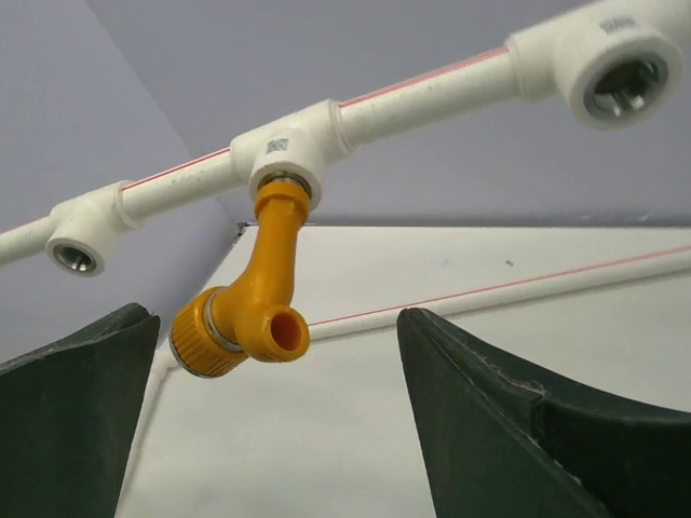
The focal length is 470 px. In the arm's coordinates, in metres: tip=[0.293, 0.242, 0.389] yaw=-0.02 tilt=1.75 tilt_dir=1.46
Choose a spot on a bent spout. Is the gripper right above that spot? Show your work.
Bent spout: at (238, 324)
Spot straight below the gripper: below the image
Offset right in the image ≈ -0.026 m
Offset up in the image ≈ 0.023 m
Image right, in the arm's axes = (cos(yaw), sin(yaw)) = (cos(-0.02), sin(-0.02)) = (1.000, -0.020)
Image up, in the arm's axes = (-sin(yaw), cos(yaw)) = (0.020, 1.000)
Move = offset right * image right + offset up * image up = -0.026 * (1.000, -0.020) + 0.023 * (0.020, 1.000) = (-0.026, 0.024) m
New position = tip + move = (0.293, 0.242) + (-0.026, 0.024) = (0.267, 0.266) m
Length of the move = sqrt((-0.026)^2 + 0.024^2) = 0.035 m
Lined up (within 0.02 m)? 0.035 >= 0.02, so no
